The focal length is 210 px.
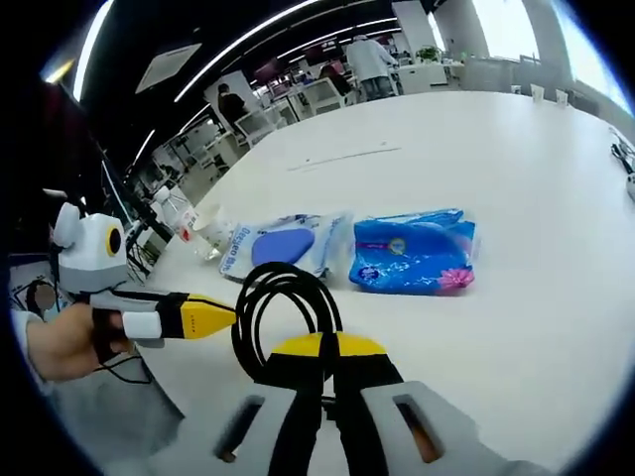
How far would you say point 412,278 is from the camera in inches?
7.61

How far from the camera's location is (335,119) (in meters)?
0.730

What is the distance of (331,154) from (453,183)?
1.040 feet

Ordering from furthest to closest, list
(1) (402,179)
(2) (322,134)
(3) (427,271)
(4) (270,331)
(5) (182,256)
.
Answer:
(2) (322,134), (5) (182,256), (1) (402,179), (4) (270,331), (3) (427,271)

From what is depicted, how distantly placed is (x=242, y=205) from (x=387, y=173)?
35.2cm

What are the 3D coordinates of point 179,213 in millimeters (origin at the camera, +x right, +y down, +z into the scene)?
(-270, -52, 312)

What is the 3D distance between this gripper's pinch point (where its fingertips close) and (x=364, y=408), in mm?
77

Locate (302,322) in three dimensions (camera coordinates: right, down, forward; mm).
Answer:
(-27, 89, 217)

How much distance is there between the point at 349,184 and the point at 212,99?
6012 mm

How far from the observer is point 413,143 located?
38.9 cm

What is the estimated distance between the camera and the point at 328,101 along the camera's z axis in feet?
7.332

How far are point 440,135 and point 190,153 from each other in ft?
19.734

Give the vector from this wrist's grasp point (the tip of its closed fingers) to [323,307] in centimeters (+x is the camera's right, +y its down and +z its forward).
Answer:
(-1.3, -1.2, 0.6)

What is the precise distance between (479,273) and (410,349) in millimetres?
105

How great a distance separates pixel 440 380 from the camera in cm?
12.6

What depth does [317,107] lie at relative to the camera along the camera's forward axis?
7.834 feet

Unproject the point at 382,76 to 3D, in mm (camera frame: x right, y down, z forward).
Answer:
(696, -2057, 1934)

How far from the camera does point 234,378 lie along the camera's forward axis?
19.3 centimetres

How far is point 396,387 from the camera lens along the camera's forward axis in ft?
0.197

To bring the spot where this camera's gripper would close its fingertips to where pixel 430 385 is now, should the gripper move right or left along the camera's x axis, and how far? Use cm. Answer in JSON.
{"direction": "right", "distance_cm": 7.4}

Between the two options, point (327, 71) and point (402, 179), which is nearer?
point (402, 179)

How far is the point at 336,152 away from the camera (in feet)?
1.595

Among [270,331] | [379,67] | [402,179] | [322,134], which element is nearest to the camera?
[270,331]

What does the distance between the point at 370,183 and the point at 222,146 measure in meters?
4.345

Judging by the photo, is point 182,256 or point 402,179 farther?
point 182,256

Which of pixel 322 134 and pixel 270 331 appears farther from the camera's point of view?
pixel 322 134

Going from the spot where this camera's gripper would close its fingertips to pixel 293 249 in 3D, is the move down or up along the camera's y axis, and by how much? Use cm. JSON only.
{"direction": "up", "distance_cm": 4.5}
